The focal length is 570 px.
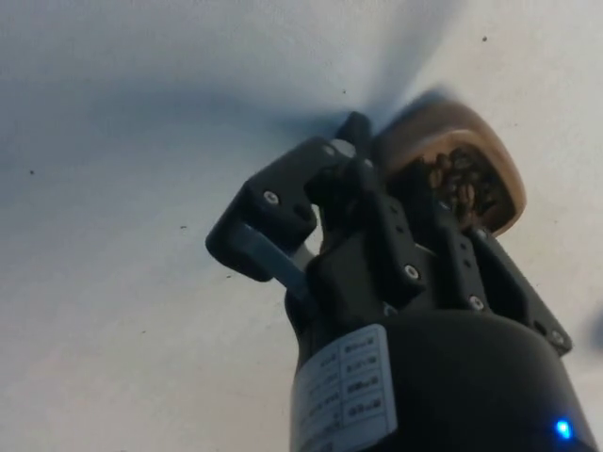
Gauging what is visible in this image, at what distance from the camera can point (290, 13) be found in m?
0.21

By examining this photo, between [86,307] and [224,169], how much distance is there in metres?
0.12

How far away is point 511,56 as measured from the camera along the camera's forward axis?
9.48 inches

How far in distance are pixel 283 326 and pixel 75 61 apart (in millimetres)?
202

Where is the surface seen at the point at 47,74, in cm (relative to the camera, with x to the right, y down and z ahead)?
(-9.4, -6.0, 21.3)

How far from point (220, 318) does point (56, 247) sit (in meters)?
0.10

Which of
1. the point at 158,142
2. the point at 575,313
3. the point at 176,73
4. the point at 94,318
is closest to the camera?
the point at 176,73

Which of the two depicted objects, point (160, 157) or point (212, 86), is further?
point (160, 157)

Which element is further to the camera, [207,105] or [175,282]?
[175,282]

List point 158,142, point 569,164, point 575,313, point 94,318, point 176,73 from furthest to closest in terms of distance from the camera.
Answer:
point 575,313 > point 94,318 > point 569,164 > point 158,142 > point 176,73

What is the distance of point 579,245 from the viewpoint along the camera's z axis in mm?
346

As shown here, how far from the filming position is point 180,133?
0.24 meters

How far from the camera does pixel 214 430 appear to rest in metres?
0.44

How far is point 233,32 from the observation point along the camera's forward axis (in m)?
0.21

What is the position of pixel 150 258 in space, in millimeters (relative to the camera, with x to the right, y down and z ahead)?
(-78, 11, 293)

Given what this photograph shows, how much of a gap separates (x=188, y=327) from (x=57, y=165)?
0.441ft

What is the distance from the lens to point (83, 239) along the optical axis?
276 mm

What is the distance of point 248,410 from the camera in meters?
0.43

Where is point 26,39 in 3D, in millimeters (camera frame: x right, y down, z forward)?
(-97, -69, 202)

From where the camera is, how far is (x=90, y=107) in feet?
0.74

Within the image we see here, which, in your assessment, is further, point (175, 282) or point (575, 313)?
point (575, 313)

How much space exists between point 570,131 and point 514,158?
0.03 m

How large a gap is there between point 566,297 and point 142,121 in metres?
0.30
